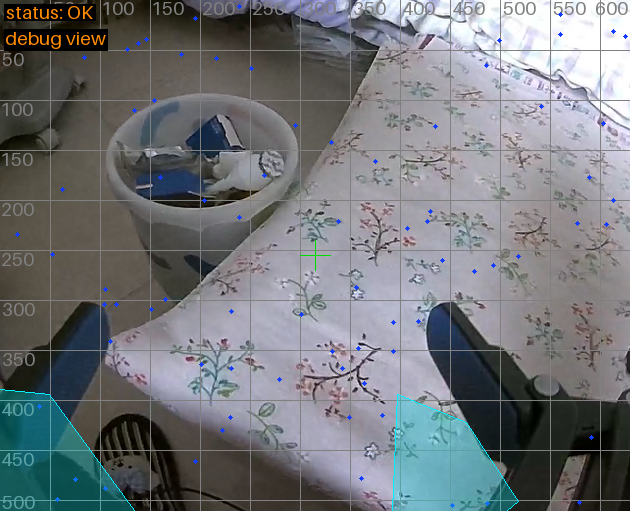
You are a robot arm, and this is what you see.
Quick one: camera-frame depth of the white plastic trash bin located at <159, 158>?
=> about 0.316 m
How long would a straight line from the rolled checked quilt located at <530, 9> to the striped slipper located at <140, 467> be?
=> about 0.819 m
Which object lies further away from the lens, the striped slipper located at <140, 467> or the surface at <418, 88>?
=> the surface at <418, 88>
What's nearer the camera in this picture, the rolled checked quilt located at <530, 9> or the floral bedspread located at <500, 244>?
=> the floral bedspread
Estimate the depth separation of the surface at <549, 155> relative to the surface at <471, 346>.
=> about 0.284 m
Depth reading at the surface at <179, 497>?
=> about 0.391 m
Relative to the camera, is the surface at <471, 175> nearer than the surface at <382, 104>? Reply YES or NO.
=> YES
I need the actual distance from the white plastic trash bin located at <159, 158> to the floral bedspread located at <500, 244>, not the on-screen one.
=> about 0.307 m
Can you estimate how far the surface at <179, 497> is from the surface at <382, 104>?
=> about 0.531 m
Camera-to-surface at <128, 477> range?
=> about 0.346 m
